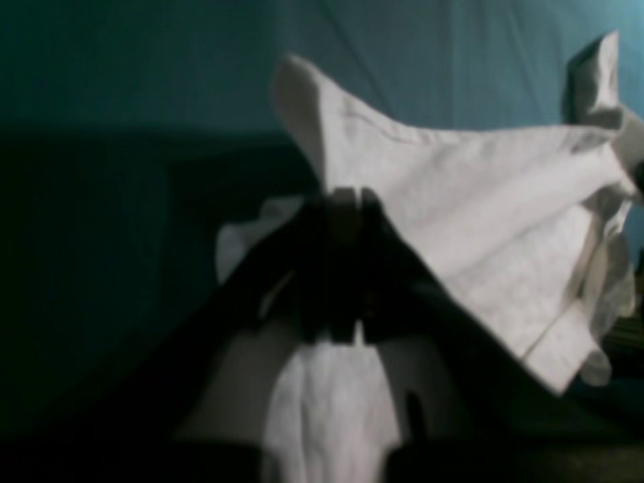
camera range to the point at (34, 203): 11.0 centimetres.
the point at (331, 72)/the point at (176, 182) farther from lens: The point at (331, 72).
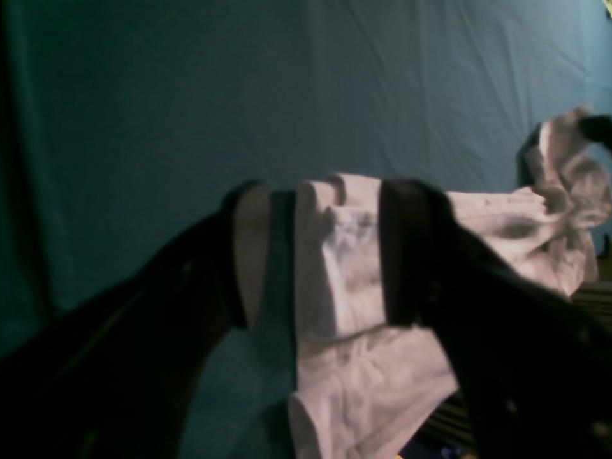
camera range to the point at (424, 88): 30.1 centimetres.
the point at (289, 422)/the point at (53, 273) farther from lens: The point at (289, 422).
